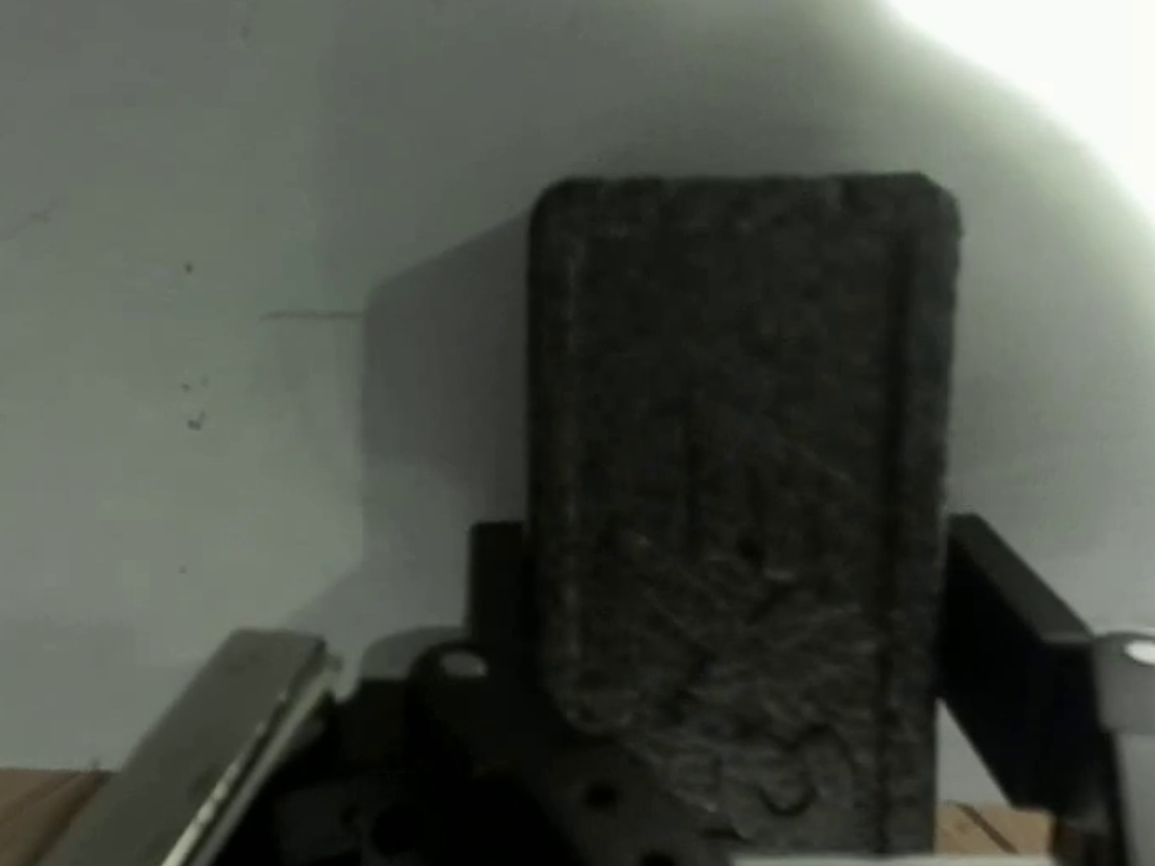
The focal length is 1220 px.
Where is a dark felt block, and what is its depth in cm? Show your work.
Location: (745, 399)
Edges: (528, 501), (944, 515)
Apparent span = sqrt((944 - 528)**2 + (515 - 501)**2) = 416 px
Physical span ~ 5.1 cm
Distance from the camera = focal length * physical span / apparent span = 1220 * 5.1 / 416 = 15.0 cm
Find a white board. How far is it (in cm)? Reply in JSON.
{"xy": [22, 418], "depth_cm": 19.2}
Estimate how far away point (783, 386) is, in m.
0.148
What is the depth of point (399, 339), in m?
0.181
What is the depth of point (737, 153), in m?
0.171
